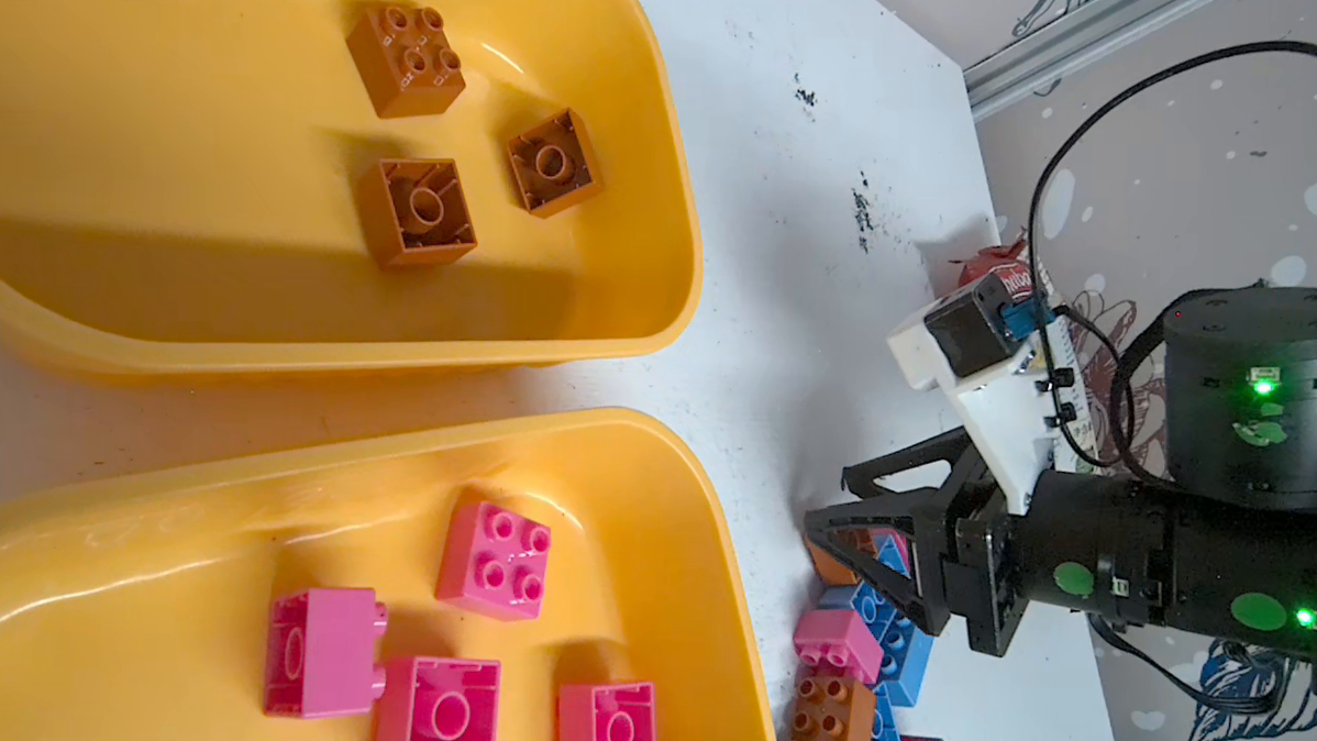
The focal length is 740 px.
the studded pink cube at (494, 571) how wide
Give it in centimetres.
3.6cm
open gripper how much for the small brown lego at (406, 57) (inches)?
1.4in
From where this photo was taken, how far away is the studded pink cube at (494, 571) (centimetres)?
25.3cm
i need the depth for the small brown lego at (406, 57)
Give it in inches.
10.6in
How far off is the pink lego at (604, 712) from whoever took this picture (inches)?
10.9in
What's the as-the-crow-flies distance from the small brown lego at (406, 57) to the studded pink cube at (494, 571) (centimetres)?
17.6cm
